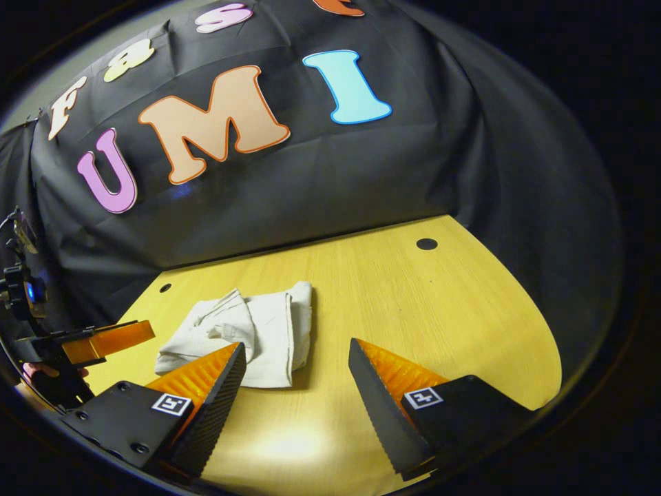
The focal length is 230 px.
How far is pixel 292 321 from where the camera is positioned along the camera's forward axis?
1.108 ft

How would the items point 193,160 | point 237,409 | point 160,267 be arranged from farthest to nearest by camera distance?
point 160,267, point 193,160, point 237,409

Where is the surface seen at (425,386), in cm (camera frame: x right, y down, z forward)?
(5.6, 8.2, 8.8)

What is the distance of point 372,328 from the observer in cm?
35.0

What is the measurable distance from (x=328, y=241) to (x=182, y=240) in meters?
0.48

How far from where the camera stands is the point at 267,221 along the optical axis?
60.3cm

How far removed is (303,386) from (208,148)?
626 mm

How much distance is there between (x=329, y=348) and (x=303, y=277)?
0.23m

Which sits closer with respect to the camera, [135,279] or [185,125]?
[185,125]

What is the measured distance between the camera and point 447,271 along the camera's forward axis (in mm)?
424

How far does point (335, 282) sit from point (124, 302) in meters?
0.98

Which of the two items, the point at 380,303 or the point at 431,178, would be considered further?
the point at 431,178

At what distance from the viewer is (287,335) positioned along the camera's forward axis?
0.31 meters

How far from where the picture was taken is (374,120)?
0.47 metres

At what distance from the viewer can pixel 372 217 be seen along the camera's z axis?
0.62 m

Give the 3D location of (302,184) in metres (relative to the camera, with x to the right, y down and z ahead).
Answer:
(-0.068, -0.189, 0.550)

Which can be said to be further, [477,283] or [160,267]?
[160,267]

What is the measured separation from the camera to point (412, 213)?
0.61m

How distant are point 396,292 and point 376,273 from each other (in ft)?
0.26

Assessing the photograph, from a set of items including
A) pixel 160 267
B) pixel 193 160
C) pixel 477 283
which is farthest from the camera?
pixel 160 267

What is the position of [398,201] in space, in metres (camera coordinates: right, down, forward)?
(0.194, -0.147, 0.590)

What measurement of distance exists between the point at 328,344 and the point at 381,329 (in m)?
0.10

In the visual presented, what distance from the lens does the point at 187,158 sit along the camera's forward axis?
0.45 metres
